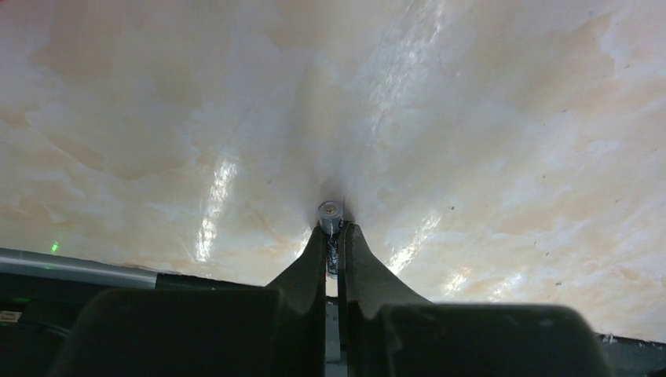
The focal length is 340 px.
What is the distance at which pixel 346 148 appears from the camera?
0.124m

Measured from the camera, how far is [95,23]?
0.088 metres

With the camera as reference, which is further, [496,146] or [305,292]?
[496,146]

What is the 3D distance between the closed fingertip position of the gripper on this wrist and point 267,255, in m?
0.036

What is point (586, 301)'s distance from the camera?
22.8 centimetres

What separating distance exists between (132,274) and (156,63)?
105 mm

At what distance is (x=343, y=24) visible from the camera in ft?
0.314

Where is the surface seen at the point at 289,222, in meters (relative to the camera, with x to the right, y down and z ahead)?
(-0.021, 0.015, 0.145)

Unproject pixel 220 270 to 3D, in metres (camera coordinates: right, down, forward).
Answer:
(-0.056, 0.039, 0.161)

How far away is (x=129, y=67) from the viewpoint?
96 mm

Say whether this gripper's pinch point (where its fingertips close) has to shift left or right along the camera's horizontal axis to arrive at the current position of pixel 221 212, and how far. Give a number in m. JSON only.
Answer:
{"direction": "left", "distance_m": 0.047}

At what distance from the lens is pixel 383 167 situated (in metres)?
0.131

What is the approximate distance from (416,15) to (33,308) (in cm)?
18.9

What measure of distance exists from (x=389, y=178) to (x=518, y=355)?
0.106 m

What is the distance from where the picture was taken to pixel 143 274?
0.512ft

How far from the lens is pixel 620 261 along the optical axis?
0.199 m

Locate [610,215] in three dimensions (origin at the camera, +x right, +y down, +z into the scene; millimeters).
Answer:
(137, 14, 169)

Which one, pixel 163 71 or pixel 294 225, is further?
pixel 294 225

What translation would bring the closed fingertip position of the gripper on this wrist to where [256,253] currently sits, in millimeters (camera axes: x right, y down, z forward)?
(-38, 10, 7)

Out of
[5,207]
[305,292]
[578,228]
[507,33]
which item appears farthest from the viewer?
[578,228]

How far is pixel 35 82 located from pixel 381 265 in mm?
113

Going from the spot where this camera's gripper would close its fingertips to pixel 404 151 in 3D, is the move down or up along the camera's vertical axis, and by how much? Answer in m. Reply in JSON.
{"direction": "up", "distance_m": 0.033}

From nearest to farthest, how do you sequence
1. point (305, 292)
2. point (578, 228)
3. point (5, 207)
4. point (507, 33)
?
1. point (305, 292)
2. point (507, 33)
3. point (5, 207)
4. point (578, 228)

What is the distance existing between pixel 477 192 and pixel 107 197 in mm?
148

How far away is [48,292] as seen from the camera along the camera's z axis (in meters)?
0.149

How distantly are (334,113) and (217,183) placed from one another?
5.1 centimetres

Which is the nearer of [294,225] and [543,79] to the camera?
[543,79]
